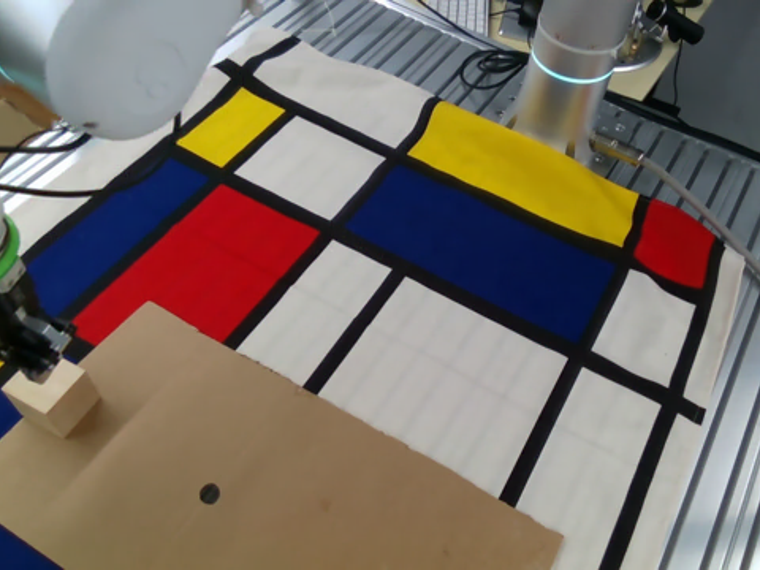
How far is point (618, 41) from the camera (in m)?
0.984
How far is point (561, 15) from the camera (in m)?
0.958
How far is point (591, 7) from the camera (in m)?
0.929
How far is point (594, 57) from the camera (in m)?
0.988
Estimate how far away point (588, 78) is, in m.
1.015
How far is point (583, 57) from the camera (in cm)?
98.7
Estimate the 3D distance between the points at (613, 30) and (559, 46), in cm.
7.4
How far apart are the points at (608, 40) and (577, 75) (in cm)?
6.4
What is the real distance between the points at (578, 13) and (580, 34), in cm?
2.8
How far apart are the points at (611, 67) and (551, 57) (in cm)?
9.0
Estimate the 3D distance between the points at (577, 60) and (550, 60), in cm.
4.0
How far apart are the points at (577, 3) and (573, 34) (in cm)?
4.1
